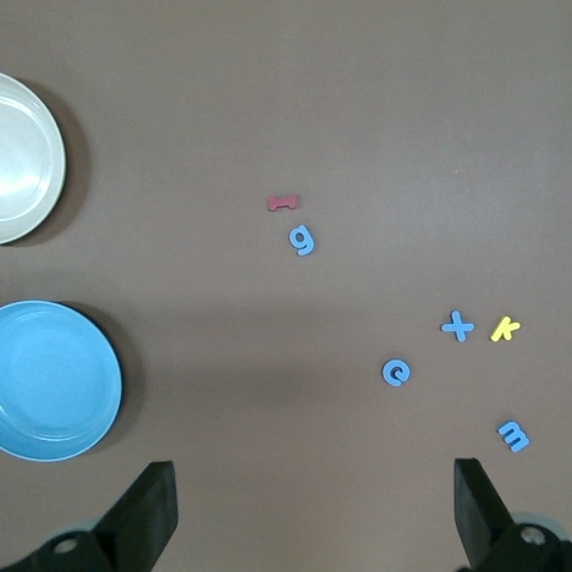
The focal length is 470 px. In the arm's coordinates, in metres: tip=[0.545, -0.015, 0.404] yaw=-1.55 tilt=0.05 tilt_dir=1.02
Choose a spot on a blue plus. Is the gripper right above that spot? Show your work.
Blue plus: pixel (457, 326)
Going straight down, the gripper lands at: (350, 314)
Gap right in the picture ≈ 0.129 m
Gap up in the picture ≈ -0.017 m
Picture right, in the arm's axes = (cos(yaw), sin(yaw)) = (cos(-1.55), sin(-1.55)) = (0.021, -1.000)
Picture up, in the arm's axes = (-sin(yaw), cos(yaw)) = (1.000, 0.021)
Move = gap right × picture right + gap up × picture up = 0.129 × (0.021, -1.000) + (-0.017) × (1.000, 0.021) = (-0.014, -0.129) m
New position = tip + move = (0.545, -0.015) + (-0.014, -0.129) = (0.531, -0.144) m
Distance to move = √((-0.014)² + (-0.129)²) = 0.130 m
Lined up (within 0.02 m)? 0.130 ≥ 0.02, so no
